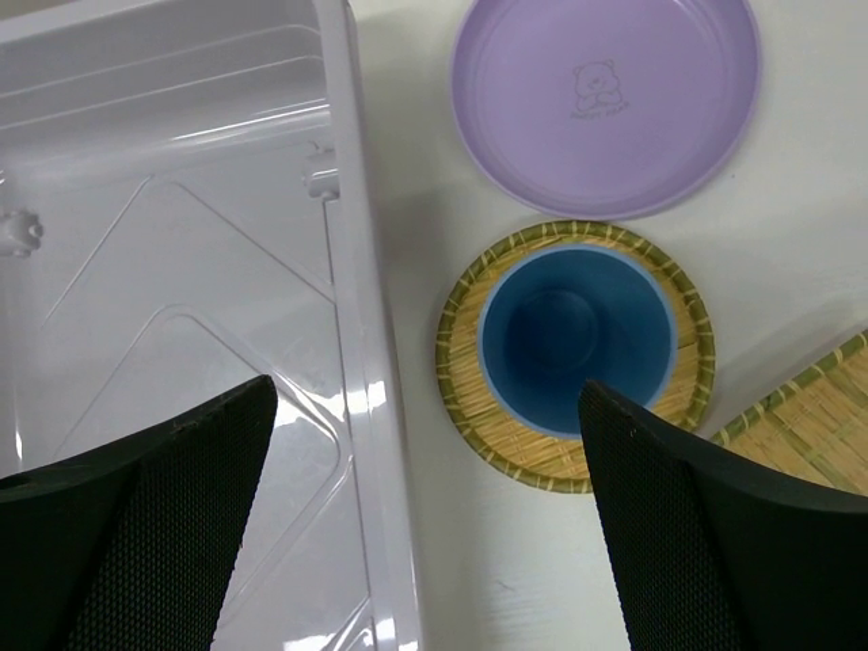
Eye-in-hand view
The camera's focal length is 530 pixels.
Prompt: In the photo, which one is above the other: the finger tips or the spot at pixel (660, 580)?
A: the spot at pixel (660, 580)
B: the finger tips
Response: B

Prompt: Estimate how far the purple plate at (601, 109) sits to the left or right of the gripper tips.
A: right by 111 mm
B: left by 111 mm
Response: A

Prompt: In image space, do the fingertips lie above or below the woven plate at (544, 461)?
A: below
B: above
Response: B

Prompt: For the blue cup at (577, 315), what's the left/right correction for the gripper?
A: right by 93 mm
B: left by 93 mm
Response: A

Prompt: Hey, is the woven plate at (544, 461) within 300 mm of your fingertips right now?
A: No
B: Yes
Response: B

